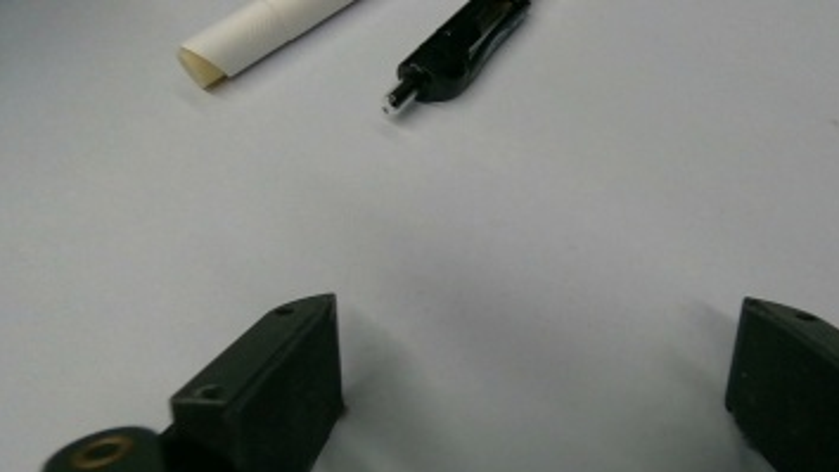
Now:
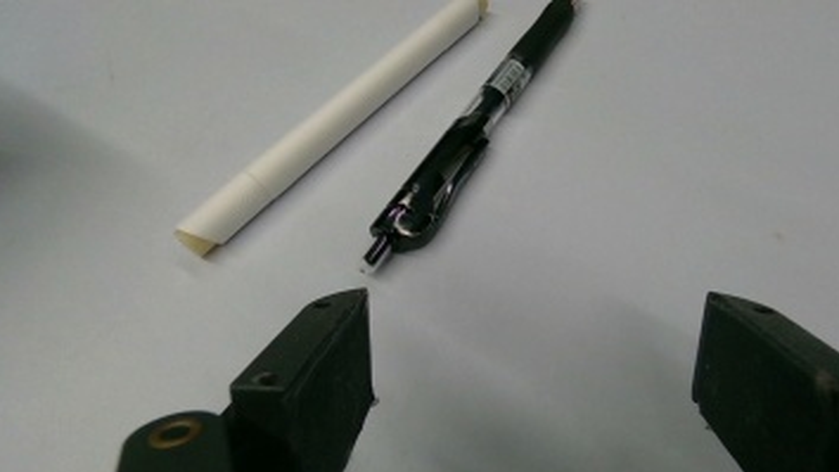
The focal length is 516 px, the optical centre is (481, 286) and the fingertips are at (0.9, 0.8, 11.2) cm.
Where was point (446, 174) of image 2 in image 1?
[484, 27]
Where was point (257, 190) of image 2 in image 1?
[274, 23]
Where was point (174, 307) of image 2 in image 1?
[171, 136]
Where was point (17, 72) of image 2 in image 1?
out of view
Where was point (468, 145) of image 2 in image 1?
[509, 3]
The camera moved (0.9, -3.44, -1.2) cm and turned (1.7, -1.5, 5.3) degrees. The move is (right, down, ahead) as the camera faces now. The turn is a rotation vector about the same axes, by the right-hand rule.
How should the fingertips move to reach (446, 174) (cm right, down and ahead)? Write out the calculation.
Match in image 1: (484, 27)
Lens distortion: small
Without the rotation = (484, 27) rotated by (-1.7, 1.5, -5.3) degrees = (474, 46)
Shift in y = 46 − 174 = -128 px
Pixels from centre = 46 − 286 = -240 px
Depth = (focal length × move down − pixels from centre × move ahead) / shift = (516 × (-3.44) − (-240) × (-1.2)) / (-128) = (-1775.04 − 288) / (-128) = -2063.04 / (-128) = 16.1 cm
Right of the camera = (x − centre x) × depth / focal length = (446 − 481) × 16.1 / 516 = -1.1 cm
Down from the camera = (y − centre y) × depth / focal length = (174 − 286) × 16.1 / 516 = -3.5 cm
Offset = (right, down, depth) − fingertips = (-1.1, -3.5, 16.1) − (0.9, 0.8, 11.2) = (-2.0, -4.3, 4.9) cm
Between the fingers? no
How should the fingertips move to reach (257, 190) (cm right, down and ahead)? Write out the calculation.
Match in image 1: (274, 23)
Lens distortion: small
Without the rotation = (274, 23) rotated by (-1.7, 1.5, -5.3) degrees = (270, 64)
Shift in y = 64 − 190 = -126 px
Pixels from centre = 64 − 286 = -222 px
Depth = (focal length × move down − pixels from centre × move ahead) / shift = (516 × (-3.44) − (-222) × (-1.2)) / (-126) = (-1775.04 − 266.4) / (-126) = -2041.44 / (-126) = 16.2 cm
Right of the camera = (x − centre x) × depth / focal length = (257 − 481) × 16.2 / 516 = -7.0 cm
Down from the camera = (y − centre y) × depth / focal length = (190 − 286) × 16.2 / 516 = -3.0 cm
Offset = (right, down, depth) − fingertips = (-7.0, -3.0, 16.2) − (0.9, 0.8, 11.2) = (-7.9, -3.8, 5.0) cm
Between the fingers? no
